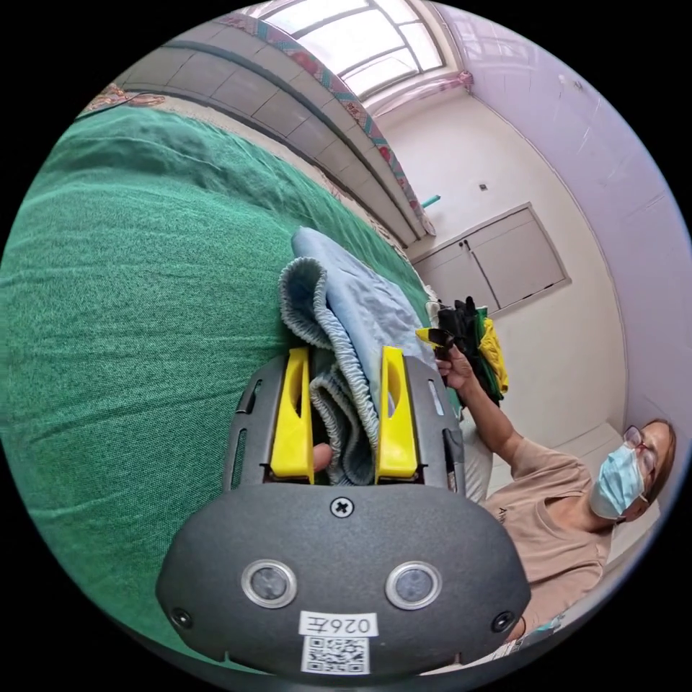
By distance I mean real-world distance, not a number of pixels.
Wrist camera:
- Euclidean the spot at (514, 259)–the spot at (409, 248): 201.0 cm.
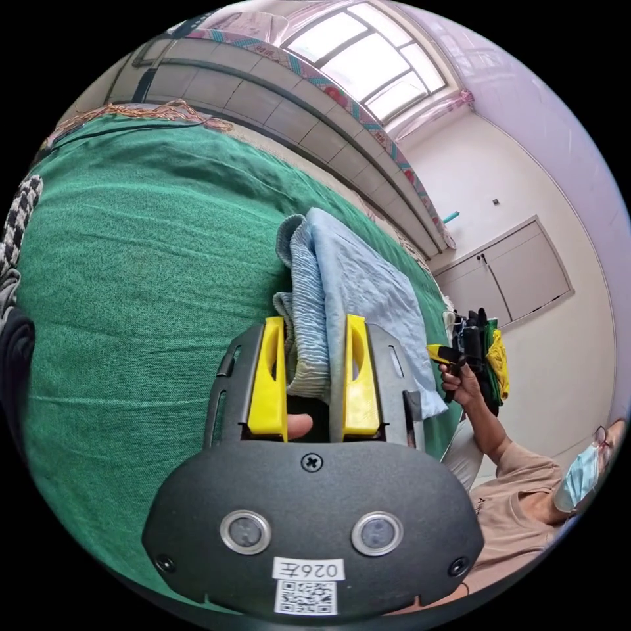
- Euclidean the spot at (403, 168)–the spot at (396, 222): 96.7 cm.
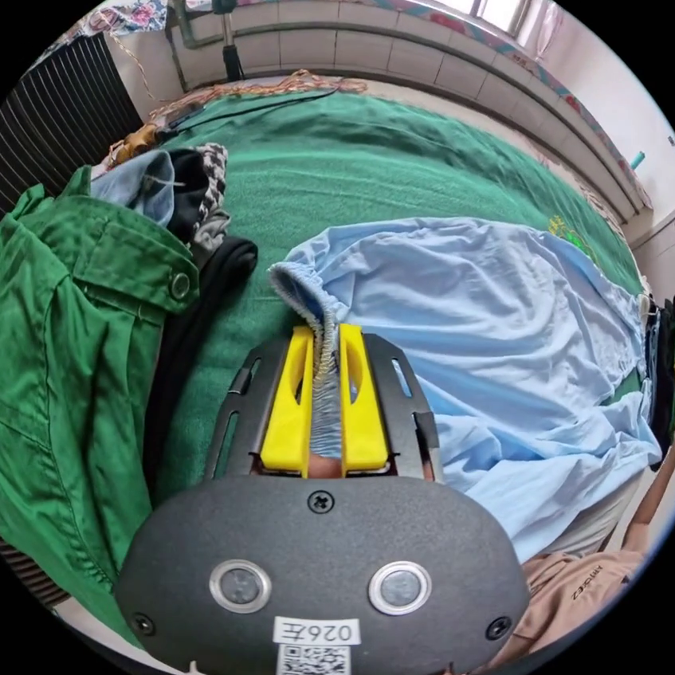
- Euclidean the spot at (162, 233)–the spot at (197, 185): 9.6 cm.
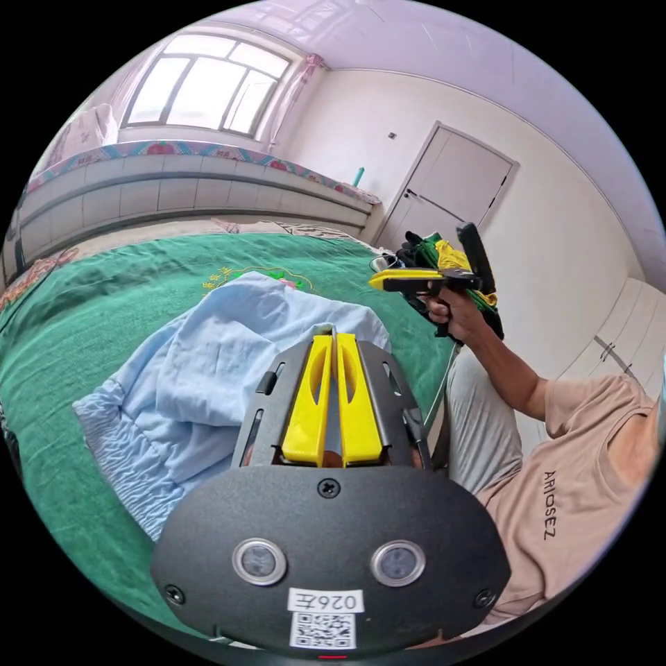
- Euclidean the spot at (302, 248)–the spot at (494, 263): 330.2 cm.
